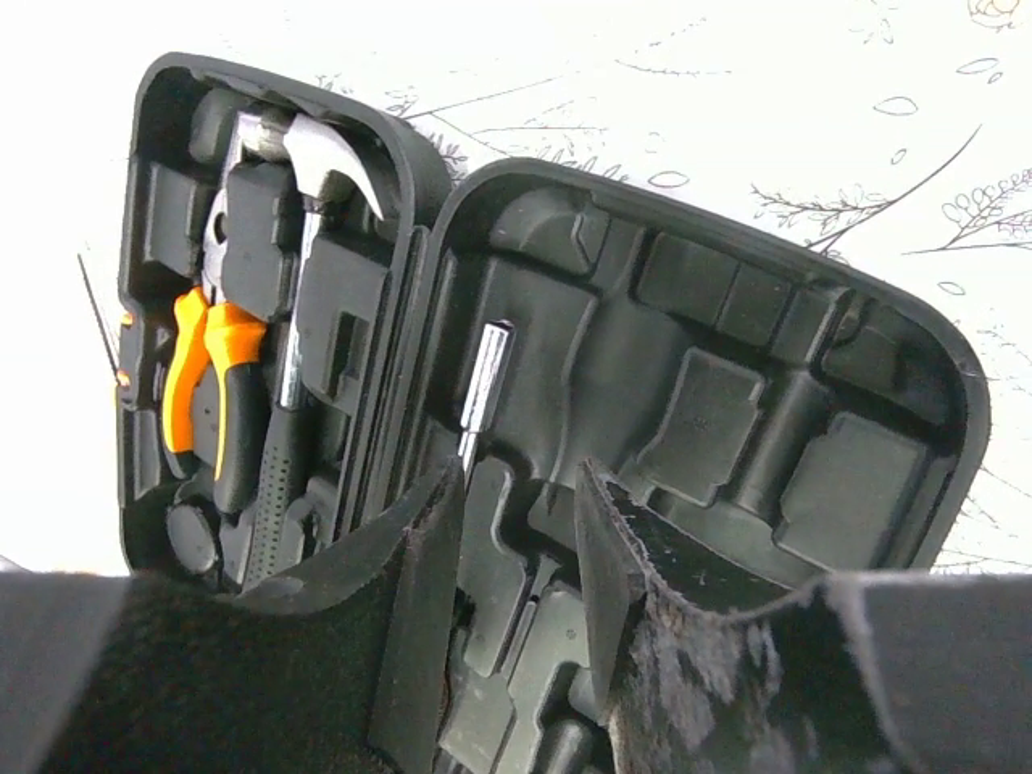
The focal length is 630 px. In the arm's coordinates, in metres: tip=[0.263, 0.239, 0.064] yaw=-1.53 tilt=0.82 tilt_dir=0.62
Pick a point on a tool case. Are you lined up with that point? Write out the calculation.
Tool case: pixel (776, 399)
Where the gripper would land, going straight down: (585, 436)
Error right in the picture ≈ 0.051 m
Error up in the picture ≈ 0.017 m
Picture right, in the arm's axes = (cos(yaw), sin(yaw)) = (cos(-1.53), sin(-1.53)) = (0.041, -0.999)
Picture up, in the arm's axes = (-sin(yaw), cos(yaw)) = (0.999, 0.041)
Move = error right · picture right + error up · picture up = 0.051 · (0.041, -0.999) + 0.017 · (0.999, 0.041) = (0.019, -0.050) m
Goal = tip + move = (0.263, 0.239) + (0.019, -0.050) = (0.282, 0.189) m
Distance to move = √(0.019² + (-0.050)²) = 0.053 m
Lined up (within 0.02 m)? 0.053 ≥ 0.02, so no
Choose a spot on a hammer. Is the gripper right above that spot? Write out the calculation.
Hammer: pixel (328, 165)
Where the gripper would land, going straight down: (585, 436)
Error right in the picture ≈ -0.085 m
Error up in the picture ≈ 0.079 m
Picture right, in the arm's axes = (cos(yaw), sin(yaw)) = (cos(-1.53), sin(-1.53)) = (0.041, -0.999)
Picture up, in the arm's axes = (-sin(yaw), cos(yaw)) = (0.999, 0.041)
Move = error right · picture right + error up · picture up = -0.085 · (0.041, -0.999) + 0.079 · (0.999, 0.041) = (0.075, 0.088) m
Goal = tip + move = (0.263, 0.239) + (0.075, 0.088) = (0.338, 0.327) m
Distance to move = √(0.075² + 0.088²) = 0.116 m
Lined up (within 0.02 m)? 0.116 ≥ 0.02, so no
